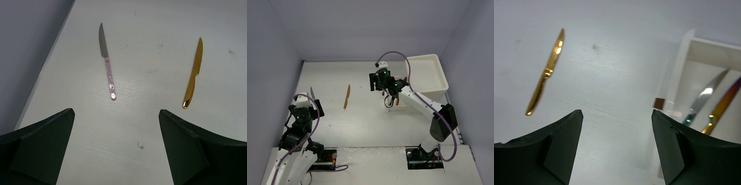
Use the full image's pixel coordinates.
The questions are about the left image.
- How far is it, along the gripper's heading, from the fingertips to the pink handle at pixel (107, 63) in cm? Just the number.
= 23.1
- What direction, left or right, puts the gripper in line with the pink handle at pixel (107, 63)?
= left
